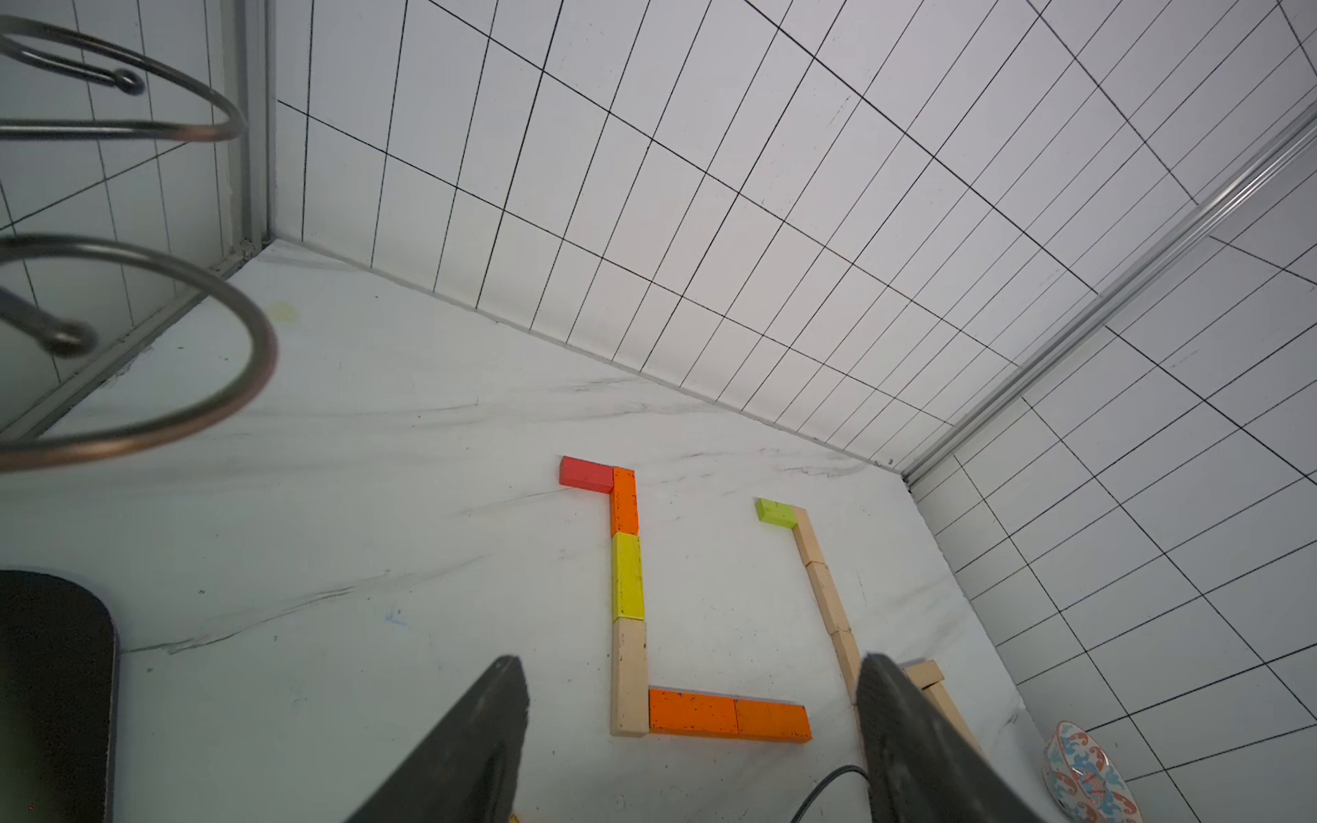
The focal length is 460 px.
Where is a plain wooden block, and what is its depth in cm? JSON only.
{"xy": [628, 629], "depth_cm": 43.2}
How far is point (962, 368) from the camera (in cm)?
85.0
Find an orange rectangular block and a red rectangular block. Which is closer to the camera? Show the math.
Orange rectangular block: pixel (702, 715), depth ≈ 41.9 cm
Red rectangular block: pixel (587, 475), depth ≈ 52.7 cm
Compare the depths: 41.9 < 52.7
Closer to the camera: orange rectangular block
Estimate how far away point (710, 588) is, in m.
0.533
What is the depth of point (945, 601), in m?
0.766
